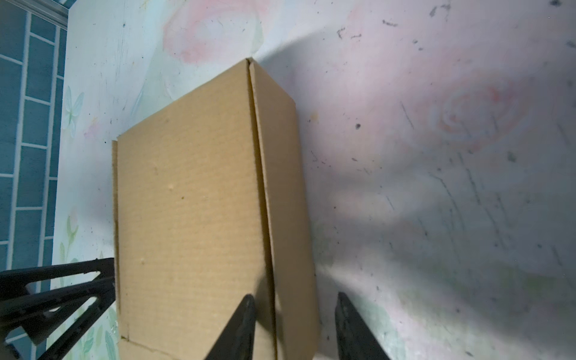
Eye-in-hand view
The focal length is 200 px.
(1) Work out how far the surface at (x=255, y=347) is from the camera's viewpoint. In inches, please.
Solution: 4.0 inches
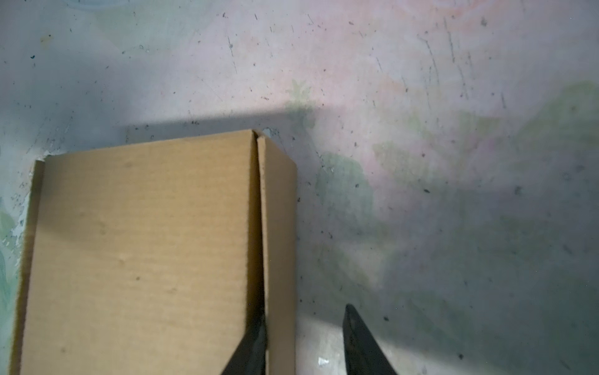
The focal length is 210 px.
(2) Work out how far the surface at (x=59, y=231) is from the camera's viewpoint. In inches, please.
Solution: 4.6 inches
